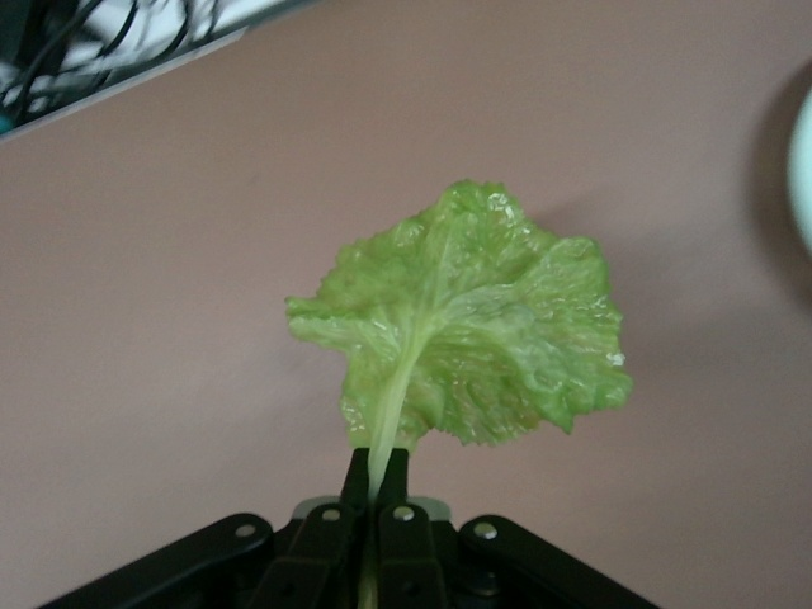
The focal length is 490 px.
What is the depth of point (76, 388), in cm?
37.6
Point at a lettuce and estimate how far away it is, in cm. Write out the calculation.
Pixel: (475, 320)
Edge pixels: (342, 390), (605, 262)
Size in the image = √((605 − 342)² + (390 − 262)²) = 292 px
Real size ≈ 10.4 cm
Depth = focal length × real size ÷ size in the image = 490 × 10.4 ÷ 292 = 17.5 cm
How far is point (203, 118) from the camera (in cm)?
36.5
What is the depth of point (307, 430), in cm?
34.7
